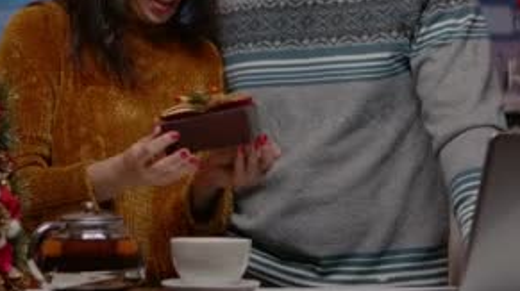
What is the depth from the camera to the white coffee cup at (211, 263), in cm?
224.0
